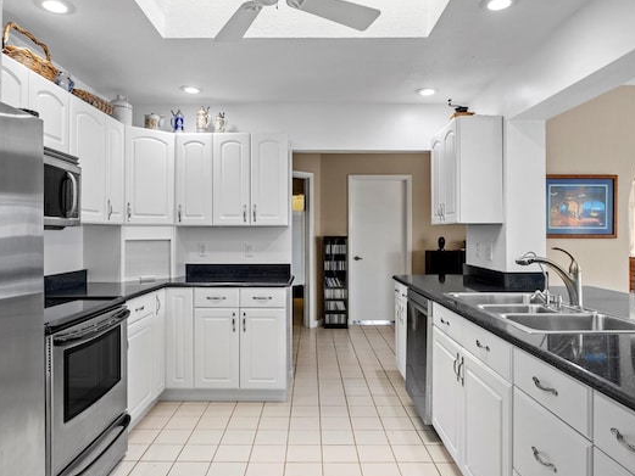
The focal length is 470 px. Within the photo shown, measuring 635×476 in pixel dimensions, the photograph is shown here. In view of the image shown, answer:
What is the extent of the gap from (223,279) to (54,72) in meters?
2.03

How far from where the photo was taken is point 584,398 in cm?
131

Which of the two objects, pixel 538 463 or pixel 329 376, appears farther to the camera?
pixel 329 376

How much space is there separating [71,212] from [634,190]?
762 cm

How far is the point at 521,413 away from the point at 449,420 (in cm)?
91

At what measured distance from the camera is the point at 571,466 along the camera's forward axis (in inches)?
54.1

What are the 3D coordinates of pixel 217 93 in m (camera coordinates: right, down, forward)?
(-0.84, -1.22, 3.93)

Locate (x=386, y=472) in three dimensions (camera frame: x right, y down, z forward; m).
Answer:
(0.37, 1.24, 2.49)

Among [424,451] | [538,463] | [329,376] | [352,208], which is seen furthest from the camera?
[352,208]

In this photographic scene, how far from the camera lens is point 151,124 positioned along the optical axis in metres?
3.92

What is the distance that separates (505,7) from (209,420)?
3.08m

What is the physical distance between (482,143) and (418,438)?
2064 mm

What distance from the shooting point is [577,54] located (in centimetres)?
254

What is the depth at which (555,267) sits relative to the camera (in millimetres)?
2328

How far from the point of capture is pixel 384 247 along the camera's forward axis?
21.9ft

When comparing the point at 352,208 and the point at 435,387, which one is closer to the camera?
the point at 435,387

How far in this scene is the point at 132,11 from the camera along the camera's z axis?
249cm

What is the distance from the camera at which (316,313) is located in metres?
6.55

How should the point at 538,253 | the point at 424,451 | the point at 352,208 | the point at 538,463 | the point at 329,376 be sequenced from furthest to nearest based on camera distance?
the point at 352,208
the point at 329,376
the point at 538,253
the point at 424,451
the point at 538,463

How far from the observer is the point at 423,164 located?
6.63 m

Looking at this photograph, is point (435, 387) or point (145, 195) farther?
point (145, 195)

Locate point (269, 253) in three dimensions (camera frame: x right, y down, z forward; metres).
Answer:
(-0.43, 0.14, 4.23)

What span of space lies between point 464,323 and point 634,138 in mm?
2833
